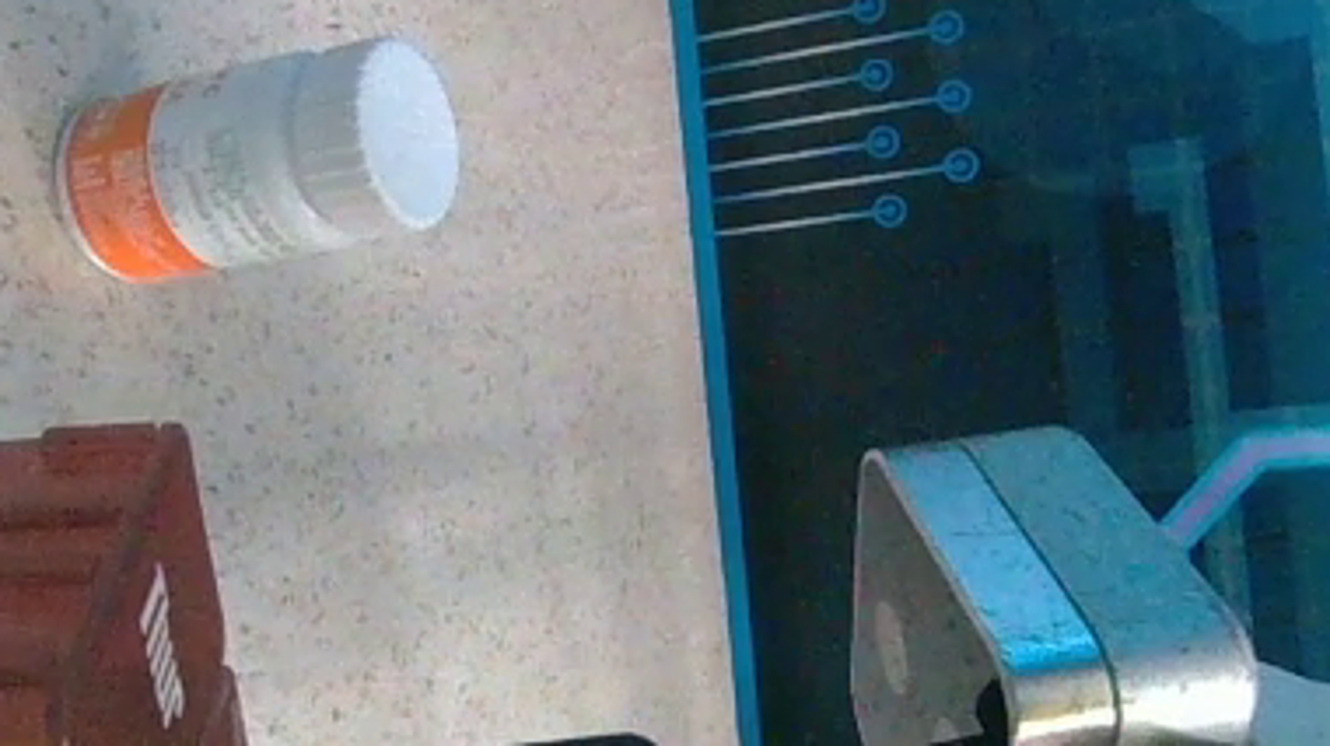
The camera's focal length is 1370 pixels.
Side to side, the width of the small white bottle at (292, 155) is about 41 mm.
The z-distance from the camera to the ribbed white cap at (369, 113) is 276 mm.
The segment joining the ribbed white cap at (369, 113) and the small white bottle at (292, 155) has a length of 18 mm.
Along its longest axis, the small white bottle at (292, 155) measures 89 mm.
